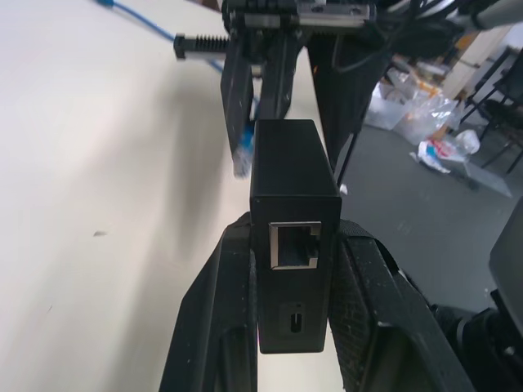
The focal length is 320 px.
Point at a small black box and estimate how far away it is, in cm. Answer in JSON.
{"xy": [295, 196], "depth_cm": 7.4}
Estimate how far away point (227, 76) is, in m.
0.16
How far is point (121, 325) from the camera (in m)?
0.16
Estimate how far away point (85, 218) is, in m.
0.20
